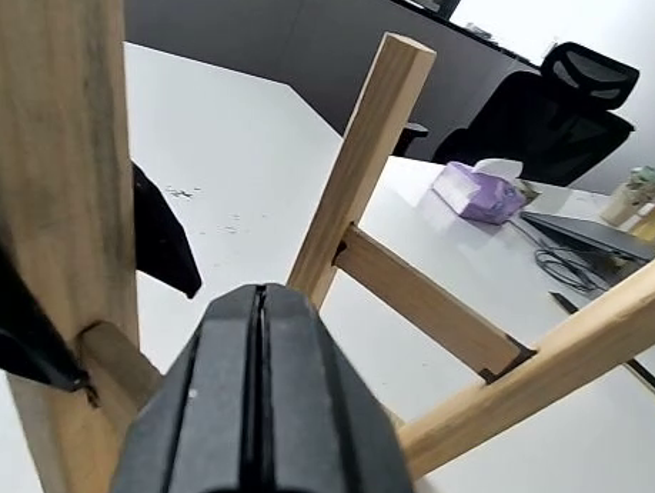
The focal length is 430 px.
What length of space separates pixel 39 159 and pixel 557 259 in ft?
2.827

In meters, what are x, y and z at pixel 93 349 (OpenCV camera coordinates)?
(-0.066, 0.029, 0.114)

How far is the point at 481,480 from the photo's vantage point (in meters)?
0.334

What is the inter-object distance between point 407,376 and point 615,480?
0.676 feet

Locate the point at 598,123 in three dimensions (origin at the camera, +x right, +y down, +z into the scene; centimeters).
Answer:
(93.3, -42.3, 166.9)

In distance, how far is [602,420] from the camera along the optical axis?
1.560ft

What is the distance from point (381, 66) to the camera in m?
0.191

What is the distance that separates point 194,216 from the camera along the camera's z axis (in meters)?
0.435

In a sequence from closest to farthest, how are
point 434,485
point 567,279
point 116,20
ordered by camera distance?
1. point 116,20
2. point 434,485
3. point 567,279

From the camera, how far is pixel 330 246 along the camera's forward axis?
0.768ft

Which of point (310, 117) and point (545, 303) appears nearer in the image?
point (545, 303)

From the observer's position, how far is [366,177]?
216 millimetres

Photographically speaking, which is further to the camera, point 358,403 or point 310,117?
point 310,117

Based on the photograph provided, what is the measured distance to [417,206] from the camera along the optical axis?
0.739 m

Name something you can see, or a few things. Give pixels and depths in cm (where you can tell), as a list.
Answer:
- black office chair [548,125]: 175.8 cm
- crossbar [423,303]

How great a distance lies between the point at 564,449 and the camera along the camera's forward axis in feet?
1.342

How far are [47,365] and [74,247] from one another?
0.096 ft

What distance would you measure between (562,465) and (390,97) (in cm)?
36.3
